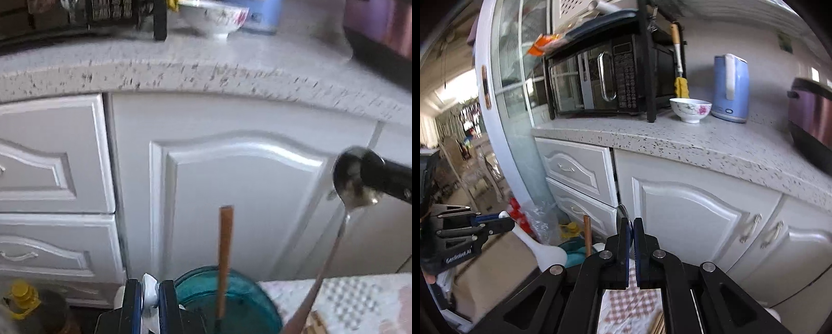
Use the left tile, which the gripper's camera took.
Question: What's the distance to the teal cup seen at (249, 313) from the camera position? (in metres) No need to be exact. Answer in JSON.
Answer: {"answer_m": 0.24}

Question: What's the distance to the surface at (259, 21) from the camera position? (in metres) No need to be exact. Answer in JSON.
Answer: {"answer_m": 0.59}

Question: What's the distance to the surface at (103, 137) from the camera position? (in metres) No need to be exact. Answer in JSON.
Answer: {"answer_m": 0.38}

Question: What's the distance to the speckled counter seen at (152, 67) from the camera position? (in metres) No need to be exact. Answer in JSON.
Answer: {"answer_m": 0.33}

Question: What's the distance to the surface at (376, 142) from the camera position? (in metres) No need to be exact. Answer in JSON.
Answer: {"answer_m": 0.46}

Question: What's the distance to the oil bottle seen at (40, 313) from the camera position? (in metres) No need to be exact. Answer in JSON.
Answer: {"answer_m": 0.50}

